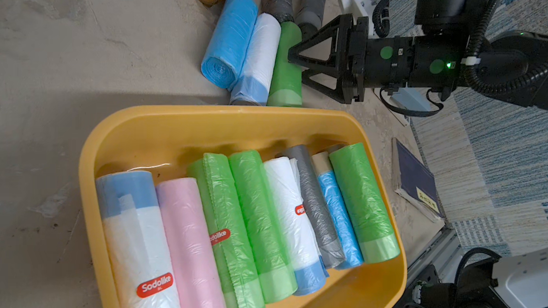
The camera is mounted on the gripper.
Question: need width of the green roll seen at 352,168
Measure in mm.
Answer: approximately 46 mm

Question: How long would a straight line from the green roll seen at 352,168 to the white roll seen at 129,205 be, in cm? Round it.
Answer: approximately 25 cm

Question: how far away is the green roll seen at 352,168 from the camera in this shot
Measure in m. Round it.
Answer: approximately 0.34 m

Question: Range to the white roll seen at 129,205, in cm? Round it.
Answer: approximately 19 cm

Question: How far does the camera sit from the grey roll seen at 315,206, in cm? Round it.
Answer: approximately 32 cm

